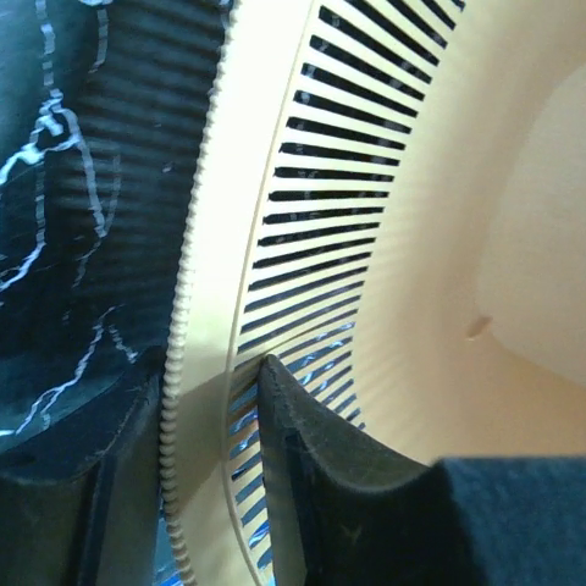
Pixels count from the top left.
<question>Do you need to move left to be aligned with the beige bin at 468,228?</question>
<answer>no</answer>
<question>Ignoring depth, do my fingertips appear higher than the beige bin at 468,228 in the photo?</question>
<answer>no</answer>
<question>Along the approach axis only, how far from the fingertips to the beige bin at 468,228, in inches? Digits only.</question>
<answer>2.6</answer>
